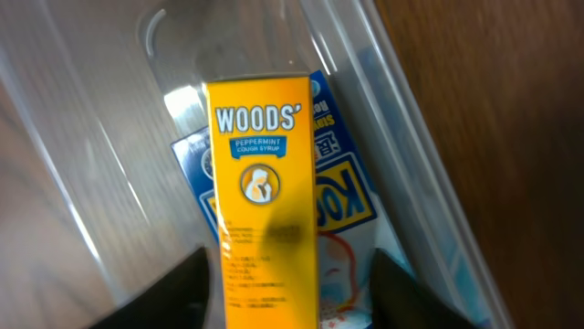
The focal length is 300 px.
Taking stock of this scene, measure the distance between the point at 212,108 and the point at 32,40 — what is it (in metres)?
0.197

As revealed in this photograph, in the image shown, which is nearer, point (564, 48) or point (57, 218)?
point (564, 48)

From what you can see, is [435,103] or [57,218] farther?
[57,218]

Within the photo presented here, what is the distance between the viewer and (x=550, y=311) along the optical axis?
0.651 ft

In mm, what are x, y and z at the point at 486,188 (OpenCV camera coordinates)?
(130, 17, 193)

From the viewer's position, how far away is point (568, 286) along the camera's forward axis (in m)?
0.195

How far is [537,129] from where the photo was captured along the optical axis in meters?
0.186

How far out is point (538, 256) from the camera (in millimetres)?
195

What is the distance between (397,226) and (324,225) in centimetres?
6.7

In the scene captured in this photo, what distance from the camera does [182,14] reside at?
0.655 ft

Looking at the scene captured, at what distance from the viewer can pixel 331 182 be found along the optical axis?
163mm

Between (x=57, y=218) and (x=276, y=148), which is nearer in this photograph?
(x=276, y=148)

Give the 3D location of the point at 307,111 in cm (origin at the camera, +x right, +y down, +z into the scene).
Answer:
(0.7, -1.9, 11.2)

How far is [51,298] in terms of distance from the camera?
0.773 feet

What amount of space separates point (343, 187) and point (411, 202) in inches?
2.57

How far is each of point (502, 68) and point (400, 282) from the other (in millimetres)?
179

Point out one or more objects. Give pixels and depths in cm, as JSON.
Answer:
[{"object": "yellow box", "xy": [265, 201], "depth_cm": 11.6}, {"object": "container wall", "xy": [82, 137], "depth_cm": 21.7}, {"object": "blue box", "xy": [345, 197], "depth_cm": 16.3}]

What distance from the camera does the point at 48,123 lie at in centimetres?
21.9
